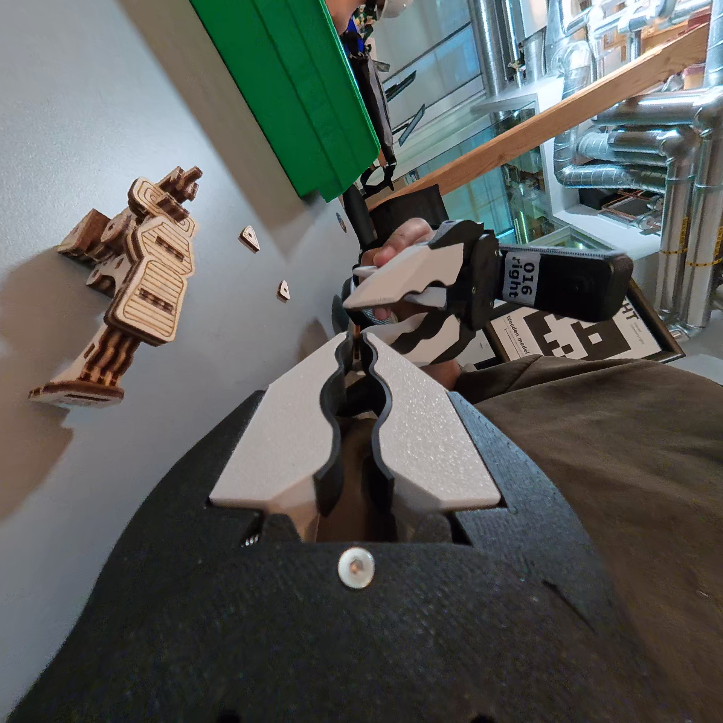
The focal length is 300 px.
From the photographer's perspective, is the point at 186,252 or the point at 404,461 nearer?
the point at 404,461

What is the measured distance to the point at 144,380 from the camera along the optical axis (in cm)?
11.4

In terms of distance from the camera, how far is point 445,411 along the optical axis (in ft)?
0.288

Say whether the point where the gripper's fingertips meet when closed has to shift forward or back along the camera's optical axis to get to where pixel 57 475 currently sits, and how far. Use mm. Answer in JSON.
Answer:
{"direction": "back", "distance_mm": 70}

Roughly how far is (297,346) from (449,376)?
0.791 feet

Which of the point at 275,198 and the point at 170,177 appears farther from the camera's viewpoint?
the point at 275,198

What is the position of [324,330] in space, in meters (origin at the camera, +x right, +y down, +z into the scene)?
(-0.035, -0.029, 0.284)

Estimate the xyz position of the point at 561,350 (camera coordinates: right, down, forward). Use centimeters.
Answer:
(43.7, -2.3, 66.3)

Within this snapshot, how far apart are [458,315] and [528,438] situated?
13.1 cm

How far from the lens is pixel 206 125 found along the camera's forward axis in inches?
8.63

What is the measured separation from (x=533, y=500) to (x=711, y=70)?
3.087 metres

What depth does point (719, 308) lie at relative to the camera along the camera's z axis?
2.411 meters

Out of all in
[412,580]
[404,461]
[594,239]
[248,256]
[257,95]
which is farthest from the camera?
[594,239]

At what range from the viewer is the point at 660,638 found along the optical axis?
0.147 metres

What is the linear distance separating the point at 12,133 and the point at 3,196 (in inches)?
1.07

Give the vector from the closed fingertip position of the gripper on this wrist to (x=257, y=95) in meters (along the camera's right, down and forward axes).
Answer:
(-0.103, -0.247, 0.146)

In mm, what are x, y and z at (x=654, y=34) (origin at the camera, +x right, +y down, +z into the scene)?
(2305, -2569, 2385)

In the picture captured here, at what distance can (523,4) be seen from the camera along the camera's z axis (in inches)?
134.73

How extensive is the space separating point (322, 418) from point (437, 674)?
2.19 inches

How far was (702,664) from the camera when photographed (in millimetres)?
138

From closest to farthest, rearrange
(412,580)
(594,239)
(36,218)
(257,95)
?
(412,580), (36,218), (257,95), (594,239)

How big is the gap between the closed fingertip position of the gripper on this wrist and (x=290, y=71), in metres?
0.296

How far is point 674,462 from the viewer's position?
0.682 feet

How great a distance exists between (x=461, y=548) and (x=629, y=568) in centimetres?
19.5

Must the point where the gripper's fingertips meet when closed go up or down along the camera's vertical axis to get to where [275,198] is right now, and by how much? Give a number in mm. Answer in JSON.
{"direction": "up", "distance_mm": 141}

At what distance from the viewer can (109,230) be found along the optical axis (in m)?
0.097

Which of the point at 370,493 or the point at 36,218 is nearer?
the point at 36,218
